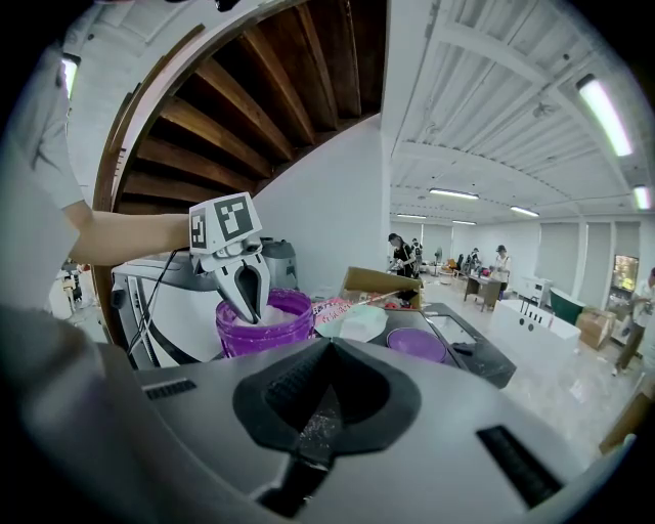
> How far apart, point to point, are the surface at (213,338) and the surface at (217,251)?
approximately 0.424 m
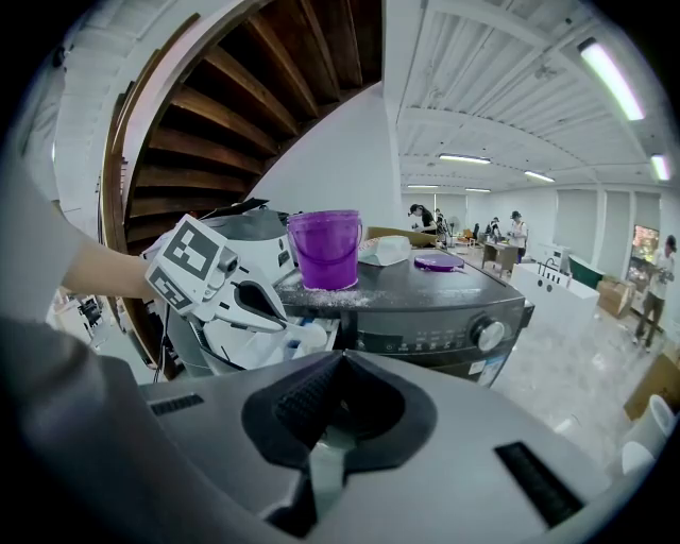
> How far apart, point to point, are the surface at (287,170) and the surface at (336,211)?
approximately 1.631 m
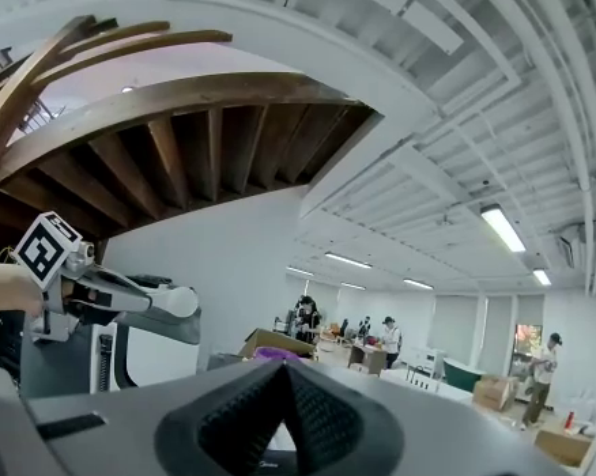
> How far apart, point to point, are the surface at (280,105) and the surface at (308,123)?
approximately 0.314 m
